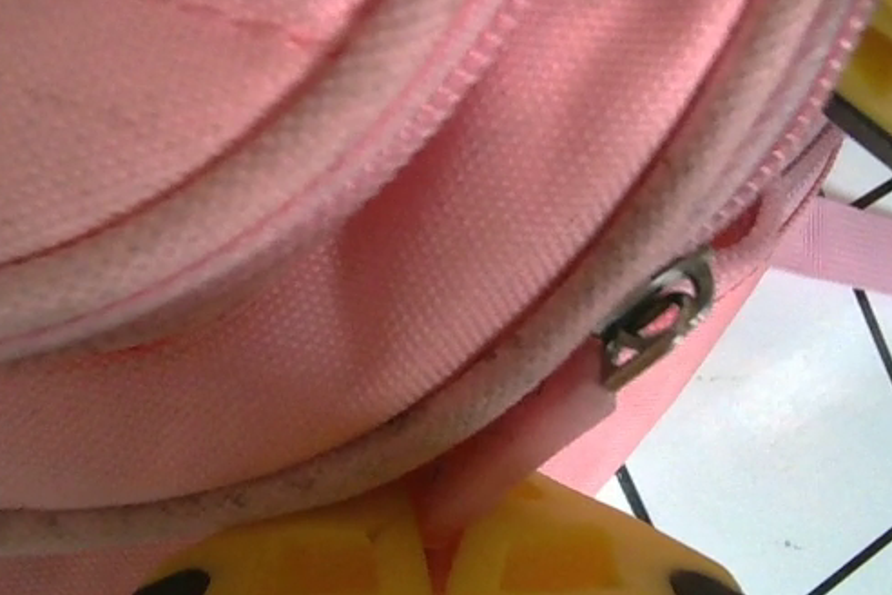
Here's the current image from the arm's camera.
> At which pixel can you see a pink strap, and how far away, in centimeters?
column 885, row 256, 23 cm
